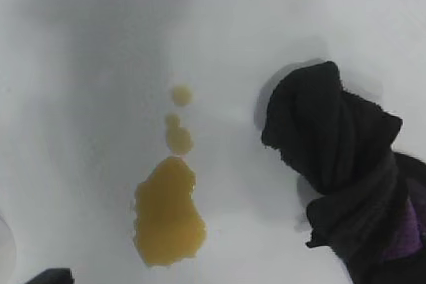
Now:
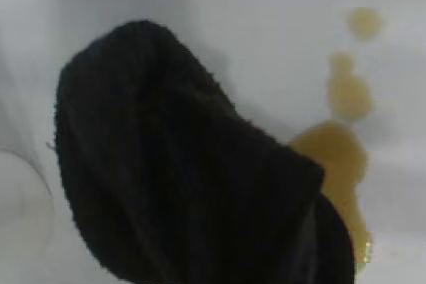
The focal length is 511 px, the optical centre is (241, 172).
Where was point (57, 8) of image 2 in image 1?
[1, 111]
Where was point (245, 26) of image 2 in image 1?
[114, 106]
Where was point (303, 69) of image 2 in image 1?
[151, 127]
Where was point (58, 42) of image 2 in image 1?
[3, 132]
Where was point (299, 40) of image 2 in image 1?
[146, 110]
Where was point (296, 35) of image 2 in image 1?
[144, 107]
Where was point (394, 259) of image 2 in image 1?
[218, 234]
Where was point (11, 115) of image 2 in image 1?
out of view
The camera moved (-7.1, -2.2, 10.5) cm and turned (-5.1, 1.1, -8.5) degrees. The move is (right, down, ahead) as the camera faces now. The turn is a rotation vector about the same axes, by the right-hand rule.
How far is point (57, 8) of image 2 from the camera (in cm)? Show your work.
Match in image 1: (1, 111)
Lens distortion: small
Corrected for the turn = (1, 111) rotated by (5.1, -1.1, 8.5) degrees = (0, 27)
Parallax in x = 0 − 57 = -57 px
Pixels from centre = 0 − 241 = -241 px
Depth = (focal length × move right − pixels from centre × move ahead) / parallax = (511 × (-7.1) − (-241) × 10.5) / (-57) = (-3628.1 − (-2530.5)) / (-57) = -1097.6 / (-57) = 19.3 cm
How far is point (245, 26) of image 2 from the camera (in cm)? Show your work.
Match in image 1: (114, 106)
Lens distortion: small
Corrected for the turn = (114, 106) rotated by (5.1, -1.1, 8.5) degrees = (116, 39)
Parallax in x = 116 − 245 = -129 px
Pixels from centre = 116 − 241 = -125 px
Depth = (focal length × move right − pixels from centre × move ahead) / parallax = (511 × (-7.1) − (-125) × 10.5) / (-129) = (-3628.1 − (-1312.5)) / (-129) = -2315.6 / (-129) = 18.0 cm
